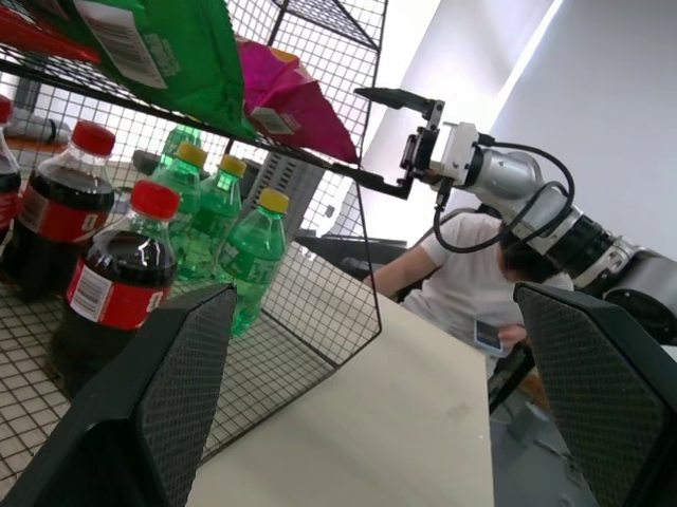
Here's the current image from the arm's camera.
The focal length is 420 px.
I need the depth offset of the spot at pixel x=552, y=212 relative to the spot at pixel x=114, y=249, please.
0.154 m.
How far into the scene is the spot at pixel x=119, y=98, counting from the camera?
0.194 m.
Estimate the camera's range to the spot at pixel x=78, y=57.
0.149 m.
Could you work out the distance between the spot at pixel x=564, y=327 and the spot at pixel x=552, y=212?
0.378 m.
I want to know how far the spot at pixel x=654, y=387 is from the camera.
0.060 m.
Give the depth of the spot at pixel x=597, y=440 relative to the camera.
0.072 m.
